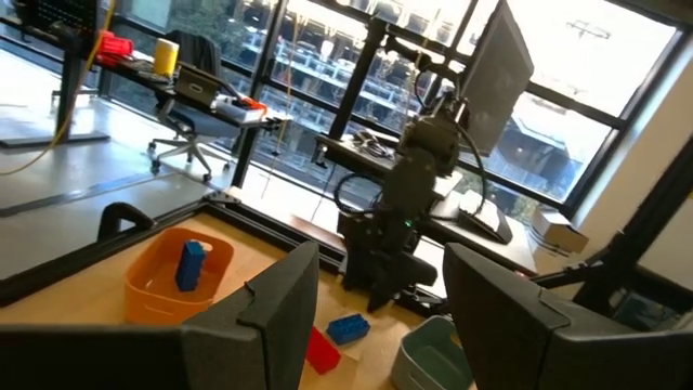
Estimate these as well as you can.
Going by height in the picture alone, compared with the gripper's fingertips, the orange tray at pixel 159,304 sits lower.
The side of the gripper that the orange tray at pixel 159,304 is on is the left.
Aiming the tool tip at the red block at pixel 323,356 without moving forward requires 1.8 inches left and 12.0 inches down.
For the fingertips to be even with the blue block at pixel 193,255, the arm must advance 13.2 inches.
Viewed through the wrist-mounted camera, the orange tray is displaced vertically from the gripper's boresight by 7.7 inches down.
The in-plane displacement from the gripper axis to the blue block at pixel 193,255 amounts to 9.1 inches left and 7.3 inches down.
